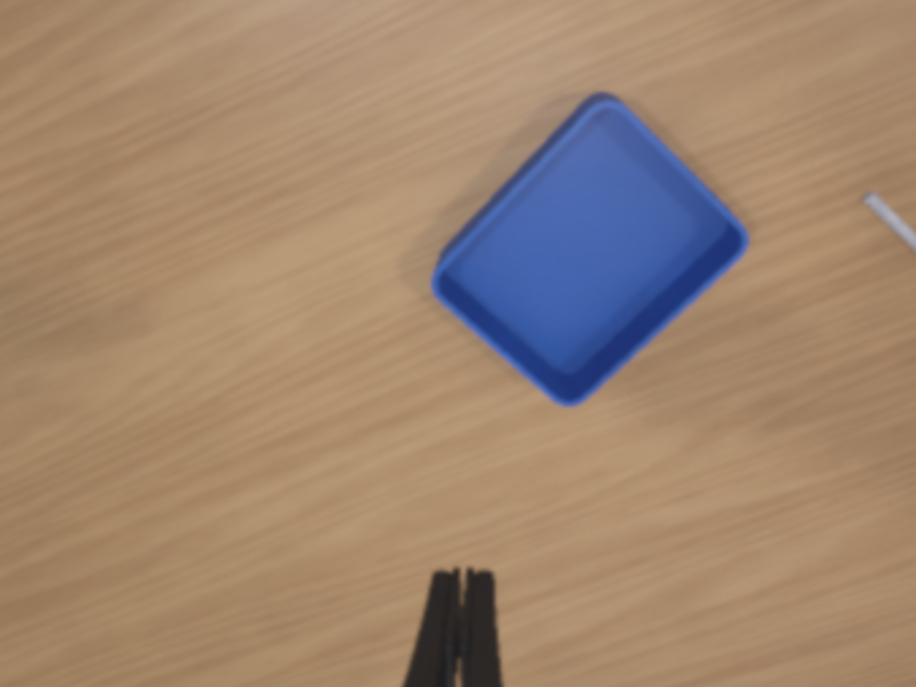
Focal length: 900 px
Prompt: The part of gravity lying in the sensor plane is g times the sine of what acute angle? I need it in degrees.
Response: 22

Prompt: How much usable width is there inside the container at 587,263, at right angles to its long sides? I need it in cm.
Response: 8.0

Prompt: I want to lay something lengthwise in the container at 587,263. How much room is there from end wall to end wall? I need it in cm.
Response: 10.1

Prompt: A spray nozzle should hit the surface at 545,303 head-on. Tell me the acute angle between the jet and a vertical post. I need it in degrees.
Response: 0

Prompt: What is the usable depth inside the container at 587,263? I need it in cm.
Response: 2.8

